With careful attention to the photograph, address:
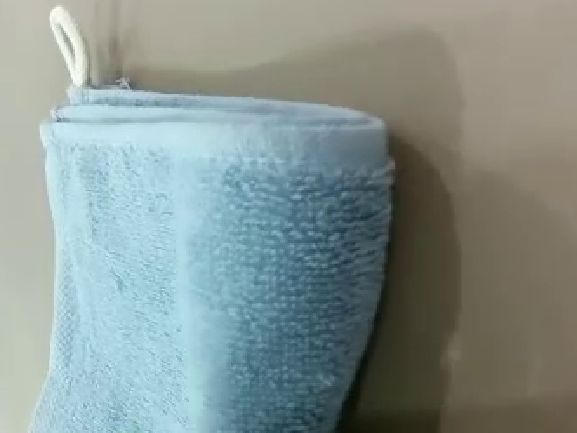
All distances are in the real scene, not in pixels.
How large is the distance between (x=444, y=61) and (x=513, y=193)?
29 mm

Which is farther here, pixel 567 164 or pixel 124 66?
pixel 124 66

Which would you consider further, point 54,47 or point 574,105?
point 54,47

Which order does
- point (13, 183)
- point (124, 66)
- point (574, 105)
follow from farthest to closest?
point (13, 183), point (124, 66), point (574, 105)

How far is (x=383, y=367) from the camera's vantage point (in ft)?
0.471

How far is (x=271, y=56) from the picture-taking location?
155 mm

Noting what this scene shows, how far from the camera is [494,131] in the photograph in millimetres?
113

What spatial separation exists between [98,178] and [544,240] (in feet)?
0.442

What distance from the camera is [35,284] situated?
331mm

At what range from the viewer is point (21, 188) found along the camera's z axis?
31.7 cm

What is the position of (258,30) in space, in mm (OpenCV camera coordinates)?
(-7, -48, 156)

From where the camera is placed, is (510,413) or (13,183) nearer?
(510,413)

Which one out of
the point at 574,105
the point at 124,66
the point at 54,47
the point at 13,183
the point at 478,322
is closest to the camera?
the point at 574,105

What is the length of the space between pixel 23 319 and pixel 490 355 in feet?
1.050

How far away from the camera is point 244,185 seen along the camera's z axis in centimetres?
12.1

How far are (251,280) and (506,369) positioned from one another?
0.178 feet

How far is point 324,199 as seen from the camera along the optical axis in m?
0.117

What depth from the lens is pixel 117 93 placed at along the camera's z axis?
0.637ft

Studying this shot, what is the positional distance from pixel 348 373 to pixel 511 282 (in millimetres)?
39

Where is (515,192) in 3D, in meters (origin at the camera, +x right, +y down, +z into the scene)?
(0.042, -0.005, 0.112)

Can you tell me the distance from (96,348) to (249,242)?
12.0cm

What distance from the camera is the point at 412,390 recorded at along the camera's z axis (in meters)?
0.138

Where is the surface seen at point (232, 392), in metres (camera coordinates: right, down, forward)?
(-0.012, 0.037, 0.128)
